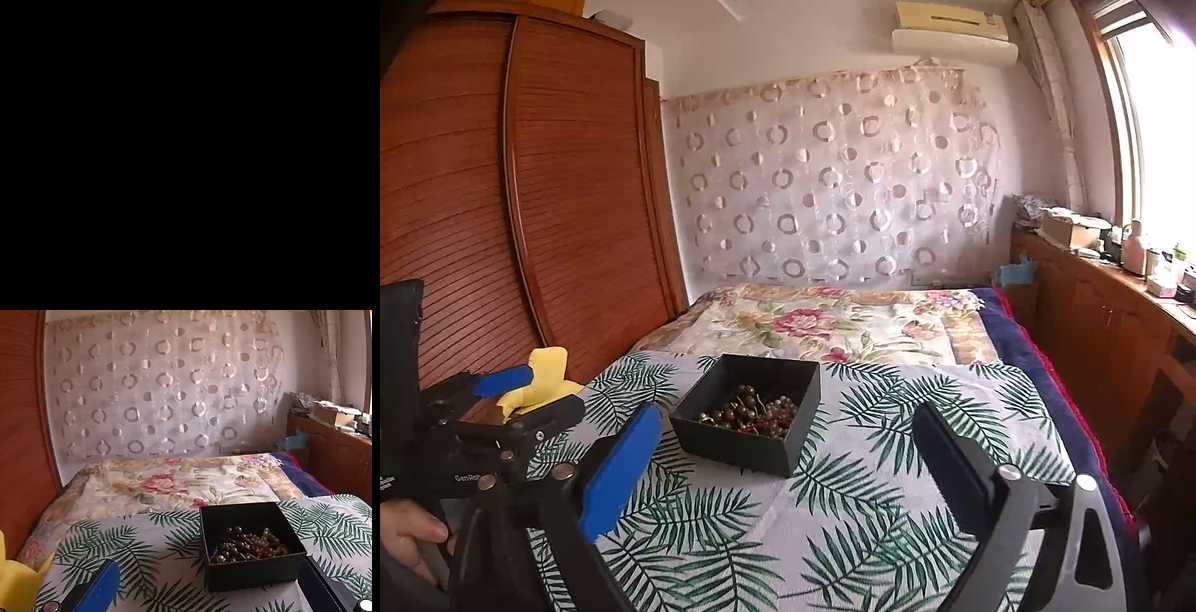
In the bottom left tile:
Camera distance of the spot at (x=245, y=333) (feet)?
6.1 ft

The spot at (x=165, y=467) is how far from the camera (feet)?
4.6 ft

Who's closer to the camera, the floral bedspread at (x=181, y=483) or the black open box at (x=251, y=546)?
The black open box

Check: the spot at (x=323, y=488) nearer than 8.4 ft to camera? Return a boolean.
True

From the camera's viewpoint, is the spot at (x=144, y=451) closer in than the spot at (x=338, y=443)? Return a boolean.
False

